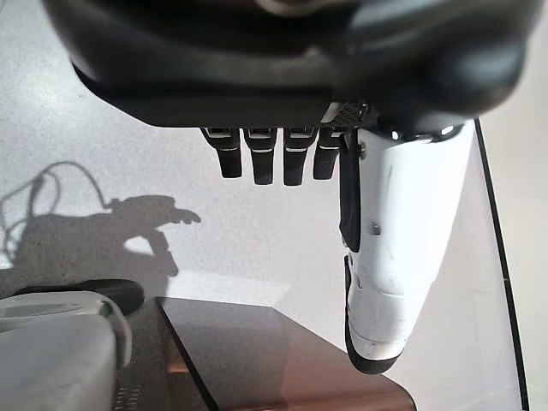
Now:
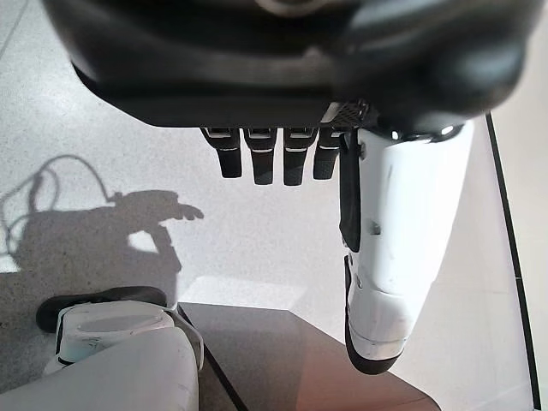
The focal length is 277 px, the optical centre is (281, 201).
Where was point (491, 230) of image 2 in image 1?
[480, 232]
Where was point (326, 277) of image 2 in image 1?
[311, 275]
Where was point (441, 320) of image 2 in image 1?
[428, 320]
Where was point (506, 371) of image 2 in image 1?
[494, 372]
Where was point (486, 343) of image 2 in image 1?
[474, 344]
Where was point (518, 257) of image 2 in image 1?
[506, 259]
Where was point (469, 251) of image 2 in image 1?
[457, 251]
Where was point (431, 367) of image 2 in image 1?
[417, 367]
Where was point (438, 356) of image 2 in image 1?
[425, 356]
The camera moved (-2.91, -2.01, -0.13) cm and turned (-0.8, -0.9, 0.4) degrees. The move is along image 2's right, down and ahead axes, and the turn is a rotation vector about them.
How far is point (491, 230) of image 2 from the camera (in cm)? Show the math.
Same point in image 1: (480, 232)
Lens distortion: small
Without the rotation = (480, 232) rotated by (0.8, 0.9, -0.4) degrees = (487, 227)
Disparity in x = 487 - 491 = -4 px, too small to triangulate
Depth: about 149.1 cm
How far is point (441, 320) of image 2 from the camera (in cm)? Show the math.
Same point in image 1: (428, 320)
Lens distortion: small
Without the rotation = (428, 320) rotated by (0.8, 0.9, -0.4) degrees = (434, 315)
Disparity in x = 434 - 441 = -7 px, too small to triangulate
Depth: about 107.3 cm
